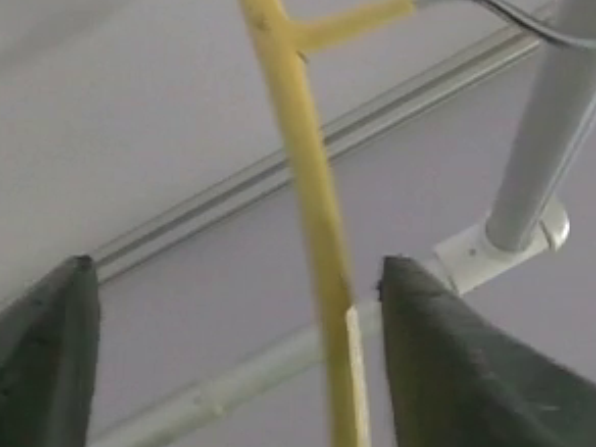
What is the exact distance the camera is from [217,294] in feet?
2.85

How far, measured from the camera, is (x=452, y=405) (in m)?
0.10

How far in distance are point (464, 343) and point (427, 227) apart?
764mm

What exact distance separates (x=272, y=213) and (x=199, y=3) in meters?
0.33

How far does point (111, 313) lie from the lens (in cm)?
87.9

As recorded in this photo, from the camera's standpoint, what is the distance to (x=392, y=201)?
2.861ft

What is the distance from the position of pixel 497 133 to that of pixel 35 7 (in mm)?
514

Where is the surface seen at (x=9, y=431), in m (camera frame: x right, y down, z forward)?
(-0.029, 0.021, 0.087)

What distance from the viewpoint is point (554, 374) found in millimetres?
96

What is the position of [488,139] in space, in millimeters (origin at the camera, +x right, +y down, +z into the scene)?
(187, -84, 876)

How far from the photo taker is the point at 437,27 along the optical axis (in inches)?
31.80

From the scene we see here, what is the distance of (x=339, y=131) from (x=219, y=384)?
19.11 inches

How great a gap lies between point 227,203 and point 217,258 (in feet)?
0.18

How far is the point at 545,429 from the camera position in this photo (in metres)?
0.08

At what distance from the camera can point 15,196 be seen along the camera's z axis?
27.61 inches

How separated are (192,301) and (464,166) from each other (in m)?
0.30

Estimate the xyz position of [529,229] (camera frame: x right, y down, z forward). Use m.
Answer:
(0.097, 0.002, 0.378)

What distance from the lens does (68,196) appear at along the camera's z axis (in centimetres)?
74.7
